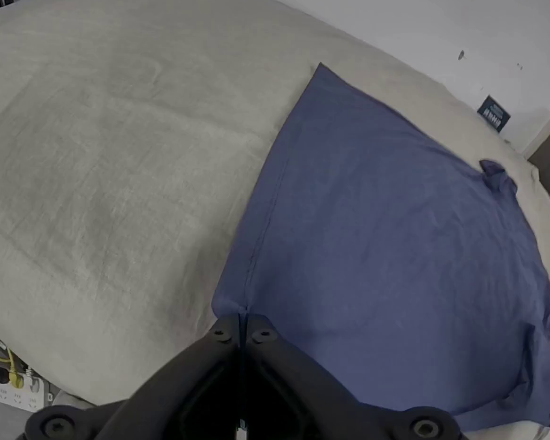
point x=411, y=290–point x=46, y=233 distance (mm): 337
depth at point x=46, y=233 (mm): 153
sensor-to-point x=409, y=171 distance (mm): 362
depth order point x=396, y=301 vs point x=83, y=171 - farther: point x=396, y=301
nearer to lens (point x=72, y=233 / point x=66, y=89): point x=72, y=233
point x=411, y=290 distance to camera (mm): 254
